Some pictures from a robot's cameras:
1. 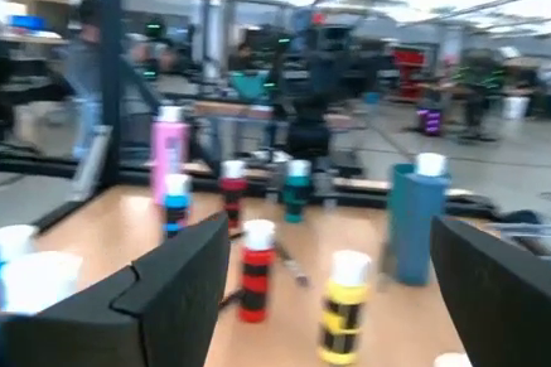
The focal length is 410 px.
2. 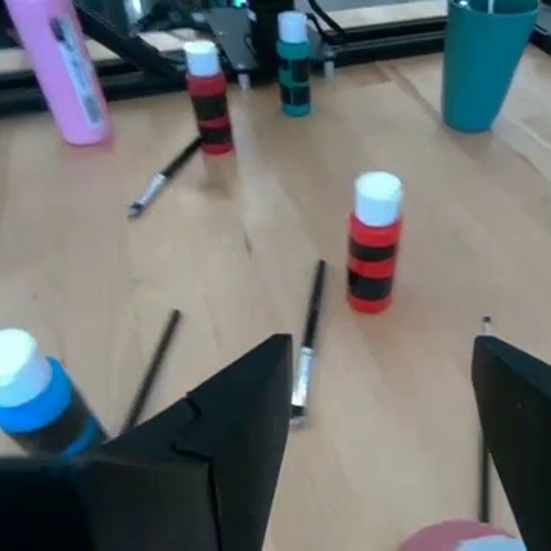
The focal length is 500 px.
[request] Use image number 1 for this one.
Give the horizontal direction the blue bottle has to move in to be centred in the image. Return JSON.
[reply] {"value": "left"}
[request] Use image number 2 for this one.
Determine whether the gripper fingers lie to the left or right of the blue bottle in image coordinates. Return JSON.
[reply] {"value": "right"}
